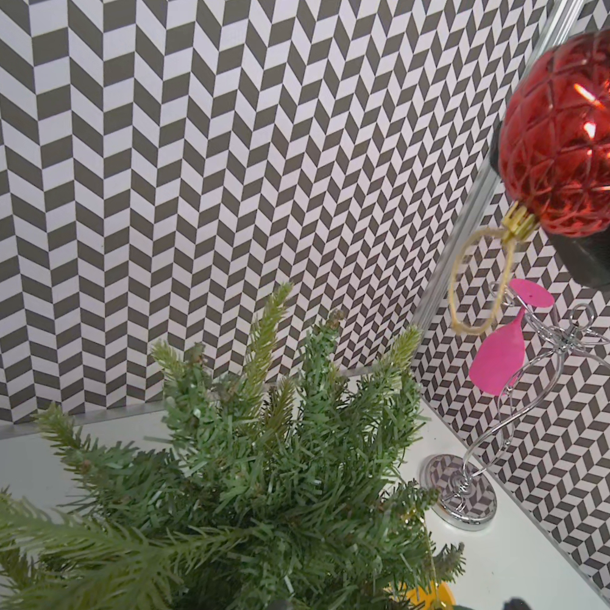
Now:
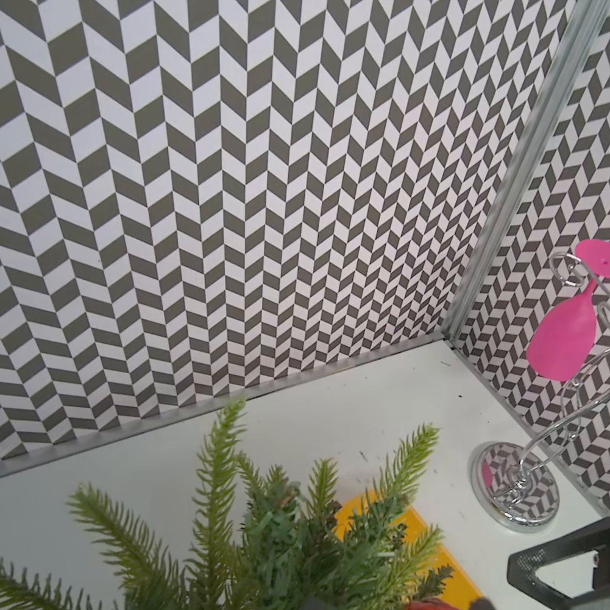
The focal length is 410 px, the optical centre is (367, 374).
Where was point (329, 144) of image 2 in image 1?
[314, 177]
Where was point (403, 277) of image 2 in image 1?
[363, 305]
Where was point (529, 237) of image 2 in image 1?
[470, 282]
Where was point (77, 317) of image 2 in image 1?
[70, 294]
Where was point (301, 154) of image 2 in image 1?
[291, 182]
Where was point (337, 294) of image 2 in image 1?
[306, 311]
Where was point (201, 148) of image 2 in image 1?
[210, 162]
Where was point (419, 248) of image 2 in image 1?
[379, 280]
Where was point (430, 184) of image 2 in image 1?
[391, 226]
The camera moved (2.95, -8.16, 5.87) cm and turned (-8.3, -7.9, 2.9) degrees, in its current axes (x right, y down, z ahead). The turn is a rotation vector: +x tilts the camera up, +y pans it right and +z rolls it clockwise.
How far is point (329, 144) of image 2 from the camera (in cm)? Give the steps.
Same point in image 1: (314, 177)
Lens distortion: small, but non-square pixels can throw off triangulation
Depth by eye ≈ 45.0 cm
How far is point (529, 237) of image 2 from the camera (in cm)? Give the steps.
Same point in image 1: (470, 282)
Lens distortion: small, but non-square pixels can throw off triangulation
Depth by eye ≈ 68.2 cm
